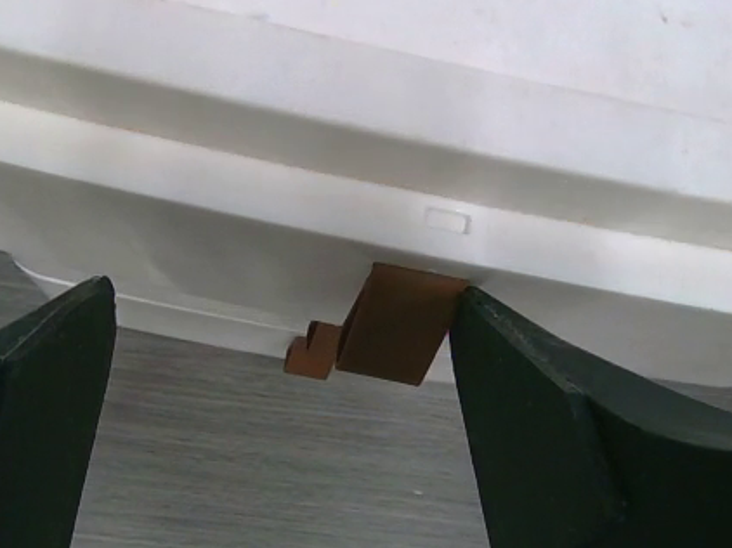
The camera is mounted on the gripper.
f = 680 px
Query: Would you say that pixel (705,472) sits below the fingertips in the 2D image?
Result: yes
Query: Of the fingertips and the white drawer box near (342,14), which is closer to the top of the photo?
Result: the white drawer box near (342,14)
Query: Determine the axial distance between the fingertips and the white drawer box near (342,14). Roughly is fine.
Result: approx. 7 centimeters
